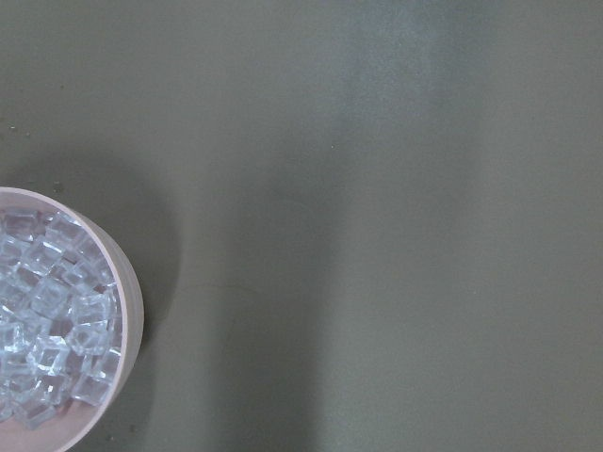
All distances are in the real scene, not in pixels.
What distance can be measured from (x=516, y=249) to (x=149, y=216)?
0.322 m

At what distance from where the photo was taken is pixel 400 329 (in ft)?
1.213

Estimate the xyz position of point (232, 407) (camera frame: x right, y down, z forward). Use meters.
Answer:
(-0.061, 0.159, 0.379)

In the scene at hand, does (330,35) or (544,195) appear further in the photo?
(330,35)

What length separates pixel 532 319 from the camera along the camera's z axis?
1.183 ft

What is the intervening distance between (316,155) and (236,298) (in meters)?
0.145

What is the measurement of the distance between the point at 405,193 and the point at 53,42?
362mm

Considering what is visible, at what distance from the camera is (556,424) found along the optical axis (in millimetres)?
354

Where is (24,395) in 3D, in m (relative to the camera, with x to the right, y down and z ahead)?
(-0.218, 0.133, 0.339)

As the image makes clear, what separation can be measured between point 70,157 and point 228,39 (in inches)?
7.26

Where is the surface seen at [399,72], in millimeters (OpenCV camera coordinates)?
(85, -134, 384)

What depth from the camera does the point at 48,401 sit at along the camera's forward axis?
0.342 meters

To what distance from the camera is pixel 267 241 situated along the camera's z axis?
38.5cm

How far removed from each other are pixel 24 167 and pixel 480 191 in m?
0.418

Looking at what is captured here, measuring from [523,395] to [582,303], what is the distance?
0.295ft

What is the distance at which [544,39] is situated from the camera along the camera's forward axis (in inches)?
14.77

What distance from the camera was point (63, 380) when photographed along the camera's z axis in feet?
1.112

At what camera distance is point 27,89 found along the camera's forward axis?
416 millimetres

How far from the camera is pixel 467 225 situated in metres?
0.370
